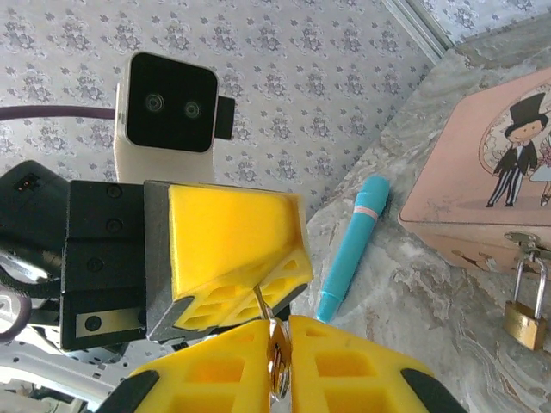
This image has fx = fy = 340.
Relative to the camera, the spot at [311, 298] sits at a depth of 53.8 centimeters.
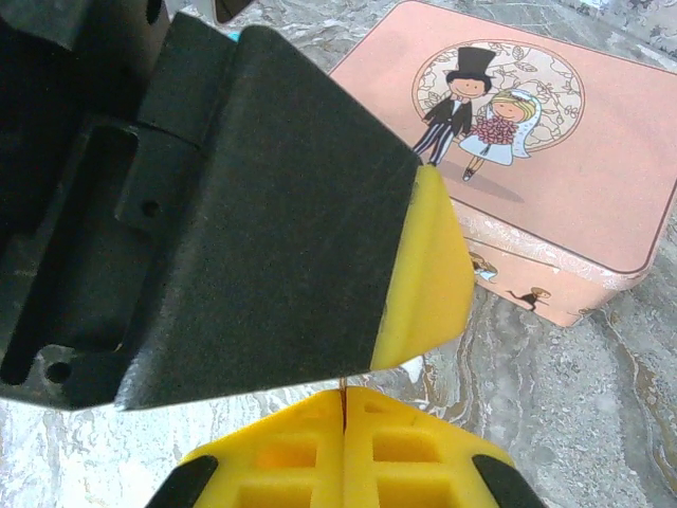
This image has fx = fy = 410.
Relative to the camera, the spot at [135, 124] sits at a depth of 6.3 centimeters.
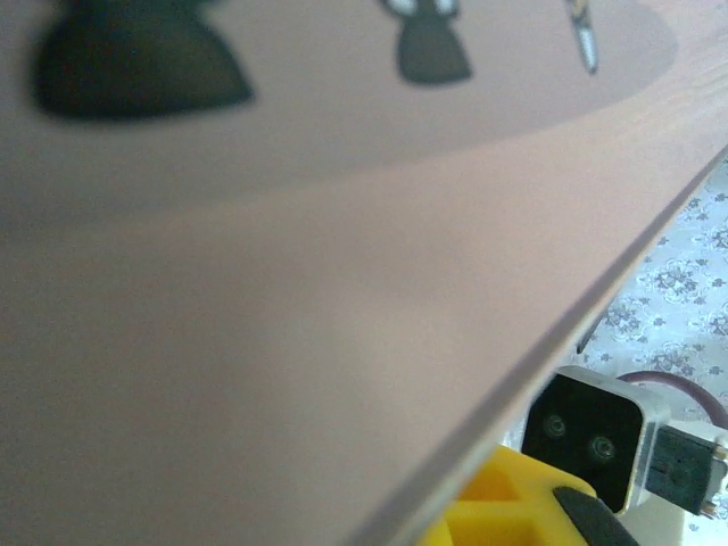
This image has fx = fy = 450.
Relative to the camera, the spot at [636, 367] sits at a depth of 63.3 centimeters.
